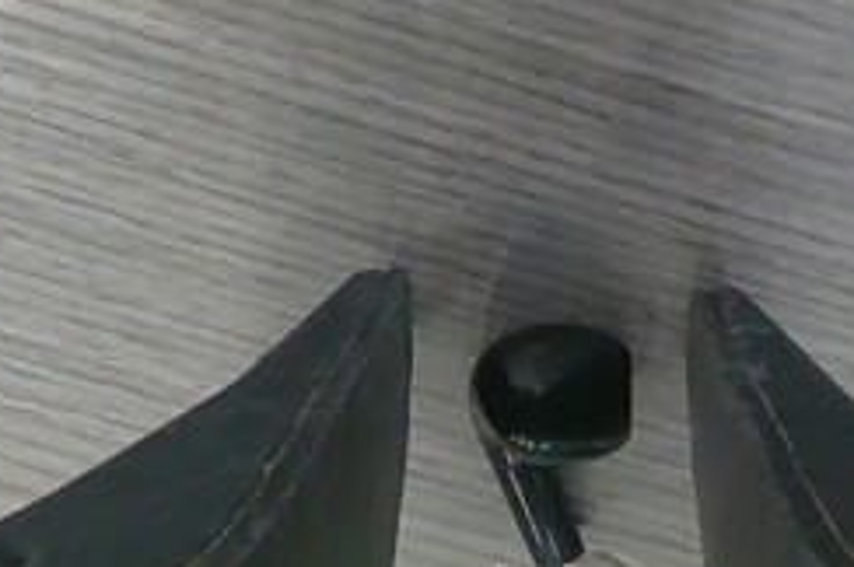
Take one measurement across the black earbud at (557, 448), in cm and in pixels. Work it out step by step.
Physical size ≈ 1.5 cm
Opposite edges: (484, 448), (617, 448)
Apparent size = 617 − 484 = 133 px
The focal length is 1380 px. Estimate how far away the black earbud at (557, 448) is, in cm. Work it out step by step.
Distance = focal length × physical size ÷ apparent size = 1380 × 1.5 ÷ 133 = 15.6 cm
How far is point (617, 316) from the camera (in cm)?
15.1
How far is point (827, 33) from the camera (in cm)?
14.1
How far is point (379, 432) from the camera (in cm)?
13.0
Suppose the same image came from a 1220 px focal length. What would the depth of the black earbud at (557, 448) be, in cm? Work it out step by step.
Distance = focal length × physical size ÷ apparent size = 1220 × 1.5 ÷ 133 = 13.8 cm
